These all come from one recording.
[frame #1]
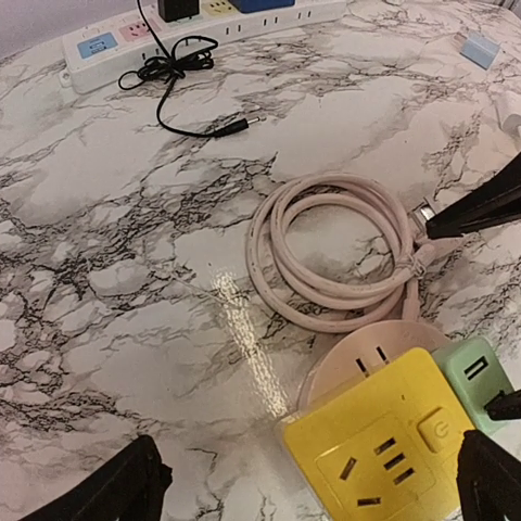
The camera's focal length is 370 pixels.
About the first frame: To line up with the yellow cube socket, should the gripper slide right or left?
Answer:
right
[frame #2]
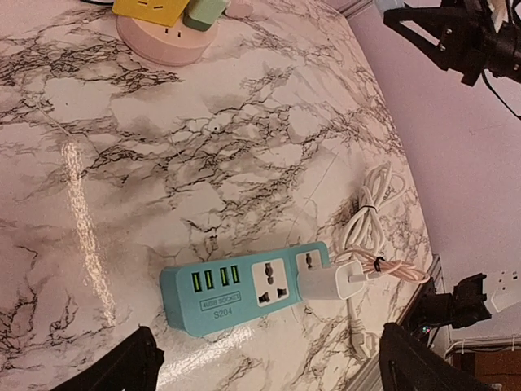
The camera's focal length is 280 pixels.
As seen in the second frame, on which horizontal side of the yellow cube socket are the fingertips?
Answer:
right
